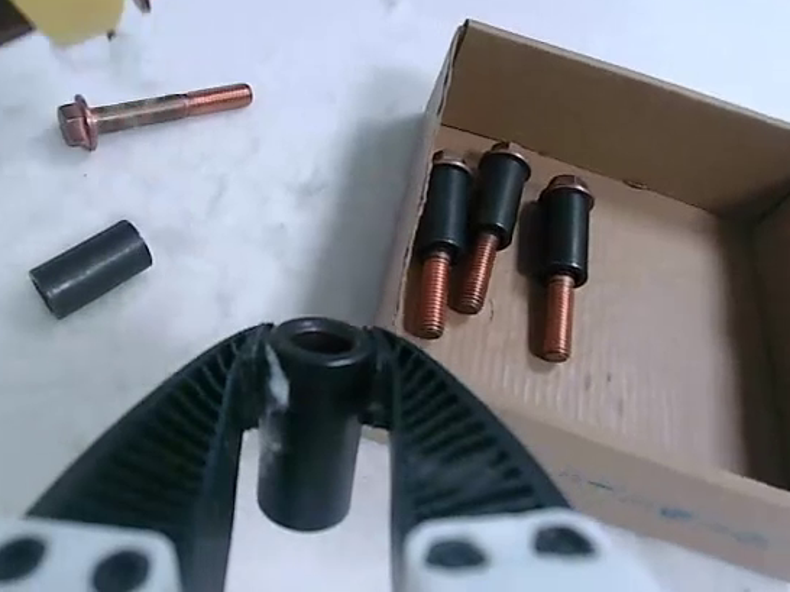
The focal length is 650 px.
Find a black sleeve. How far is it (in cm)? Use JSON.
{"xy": [310, 440], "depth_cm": 11.8}
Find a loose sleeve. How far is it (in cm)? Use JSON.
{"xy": [90, 268], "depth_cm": 19.7}
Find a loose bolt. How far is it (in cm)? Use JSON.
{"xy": [155, 110], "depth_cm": 24.4}
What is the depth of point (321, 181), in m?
0.252
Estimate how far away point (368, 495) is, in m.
0.190
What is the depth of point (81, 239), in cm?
22.0
